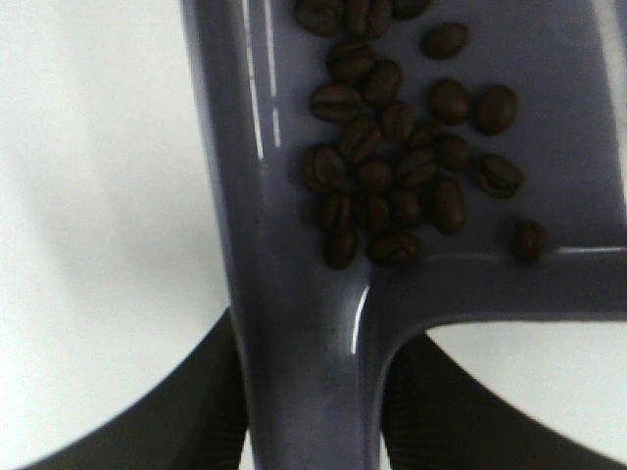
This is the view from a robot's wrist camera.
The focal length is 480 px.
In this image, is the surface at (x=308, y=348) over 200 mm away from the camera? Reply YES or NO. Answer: NO.
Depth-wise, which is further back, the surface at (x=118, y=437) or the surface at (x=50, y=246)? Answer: surface at (x=50, y=246)
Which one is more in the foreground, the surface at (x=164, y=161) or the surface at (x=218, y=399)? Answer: surface at (x=218, y=399)
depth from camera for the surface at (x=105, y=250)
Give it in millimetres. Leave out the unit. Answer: 133
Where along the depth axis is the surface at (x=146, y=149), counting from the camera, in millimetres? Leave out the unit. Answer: 118
